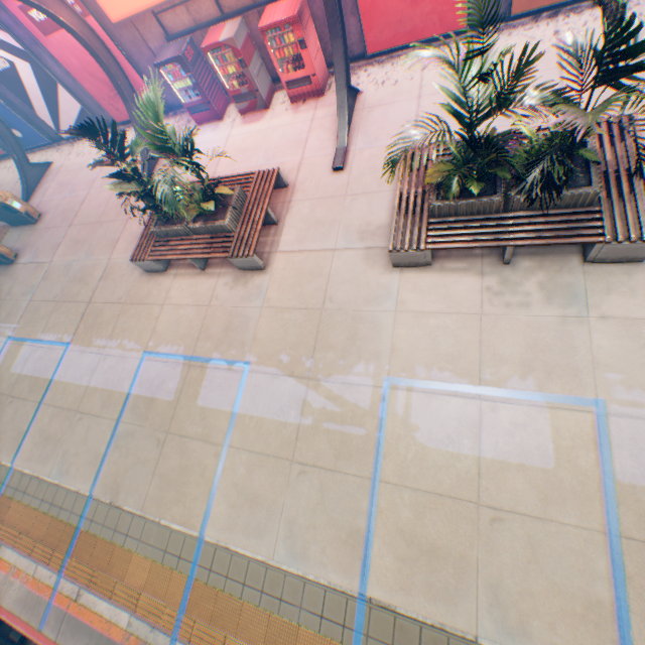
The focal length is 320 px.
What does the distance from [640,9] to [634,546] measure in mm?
10536

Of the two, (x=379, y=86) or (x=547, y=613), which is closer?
(x=547, y=613)

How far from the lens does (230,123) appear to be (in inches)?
428

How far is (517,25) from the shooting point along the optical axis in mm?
8039

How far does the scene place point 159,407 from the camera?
23.7 feet

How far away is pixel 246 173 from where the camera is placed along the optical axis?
333 inches

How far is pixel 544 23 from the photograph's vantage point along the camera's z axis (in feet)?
25.7

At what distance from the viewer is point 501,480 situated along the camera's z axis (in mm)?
4660

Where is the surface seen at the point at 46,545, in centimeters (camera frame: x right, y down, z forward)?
(-584, 473, 683)

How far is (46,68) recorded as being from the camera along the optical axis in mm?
11617

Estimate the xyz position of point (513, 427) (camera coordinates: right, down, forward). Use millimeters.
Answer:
(2875, 1586, 4855)

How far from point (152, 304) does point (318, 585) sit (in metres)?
7.36

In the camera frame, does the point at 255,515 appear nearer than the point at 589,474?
No

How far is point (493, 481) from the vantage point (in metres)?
4.69

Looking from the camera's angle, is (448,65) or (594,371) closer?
(448,65)

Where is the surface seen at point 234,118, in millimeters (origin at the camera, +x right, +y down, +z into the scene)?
(-2980, -6897, 10898)

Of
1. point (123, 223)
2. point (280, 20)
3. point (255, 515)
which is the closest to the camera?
point (255, 515)

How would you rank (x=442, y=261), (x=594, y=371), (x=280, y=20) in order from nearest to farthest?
(x=594, y=371)
(x=442, y=261)
(x=280, y=20)

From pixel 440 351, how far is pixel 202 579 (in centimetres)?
570

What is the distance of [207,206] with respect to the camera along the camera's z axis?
7.21 meters

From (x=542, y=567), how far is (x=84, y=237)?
1449 cm

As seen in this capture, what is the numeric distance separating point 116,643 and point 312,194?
983 cm

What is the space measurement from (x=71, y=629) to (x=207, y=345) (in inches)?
226
